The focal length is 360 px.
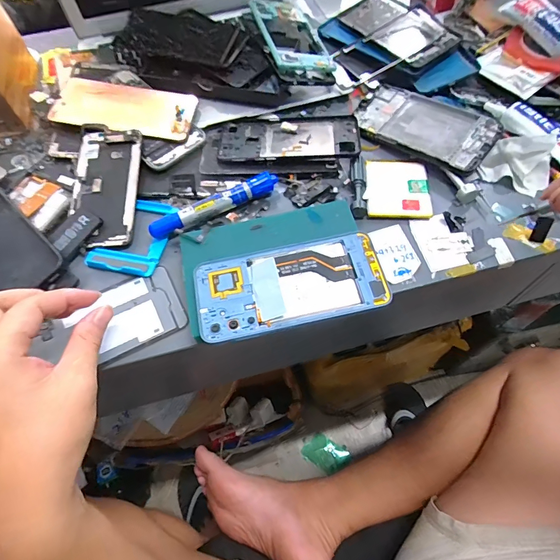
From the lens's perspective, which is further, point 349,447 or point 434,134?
point 349,447

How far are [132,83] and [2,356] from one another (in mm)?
362

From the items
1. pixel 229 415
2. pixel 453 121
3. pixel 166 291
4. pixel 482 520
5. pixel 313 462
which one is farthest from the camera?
pixel 313 462

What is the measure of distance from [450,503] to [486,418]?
12.7 centimetres

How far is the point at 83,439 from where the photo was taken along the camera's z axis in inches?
9.48

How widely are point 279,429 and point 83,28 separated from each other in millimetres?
753

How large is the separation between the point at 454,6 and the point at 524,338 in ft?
2.244

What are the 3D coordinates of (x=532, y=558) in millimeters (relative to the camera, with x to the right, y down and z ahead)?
(276, 304, 368)

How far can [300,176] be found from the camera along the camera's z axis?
394 mm

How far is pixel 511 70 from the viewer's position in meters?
0.422

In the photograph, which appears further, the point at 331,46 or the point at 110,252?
the point at 331,46

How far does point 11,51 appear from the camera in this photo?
0.458m

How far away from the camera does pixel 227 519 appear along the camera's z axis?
20.46 inches

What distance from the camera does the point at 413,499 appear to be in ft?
1.572

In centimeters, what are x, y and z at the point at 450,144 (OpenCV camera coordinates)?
(18.1, -14.1, 38.2)

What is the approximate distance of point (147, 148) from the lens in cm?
41.0

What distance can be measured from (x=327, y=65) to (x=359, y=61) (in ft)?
0.165

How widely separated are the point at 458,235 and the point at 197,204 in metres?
0.256

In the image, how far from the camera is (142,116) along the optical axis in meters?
0.425

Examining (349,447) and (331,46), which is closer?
(331,46)

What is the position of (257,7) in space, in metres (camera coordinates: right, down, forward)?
(-0.028, -0.364, 0.505)

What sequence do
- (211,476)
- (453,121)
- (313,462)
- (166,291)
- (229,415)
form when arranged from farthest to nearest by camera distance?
(313,462) → (229,415) → (211,476) → (453,121) → (166,291)

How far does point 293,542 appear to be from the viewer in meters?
0.472
